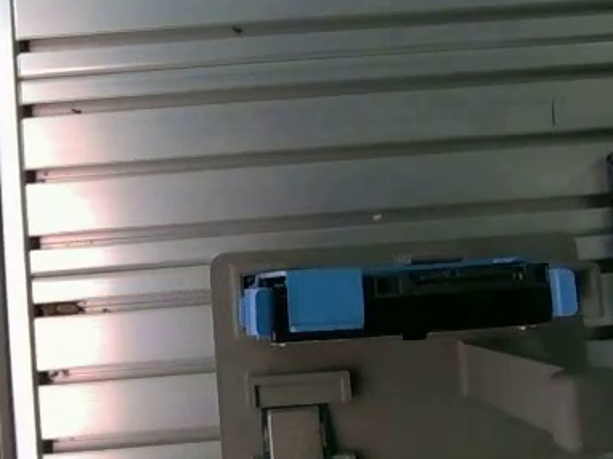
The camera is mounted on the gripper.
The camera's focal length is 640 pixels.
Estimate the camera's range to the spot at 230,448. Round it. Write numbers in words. Thirty-six centimetres.
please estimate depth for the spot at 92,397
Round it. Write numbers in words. Thirty-six centimetres.
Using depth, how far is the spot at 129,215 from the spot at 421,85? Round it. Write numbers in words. Nineteen centimetres.
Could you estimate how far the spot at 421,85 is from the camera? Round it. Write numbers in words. Forty centimetres.
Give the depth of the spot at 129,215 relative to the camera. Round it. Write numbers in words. Thirty-seven centimetres.
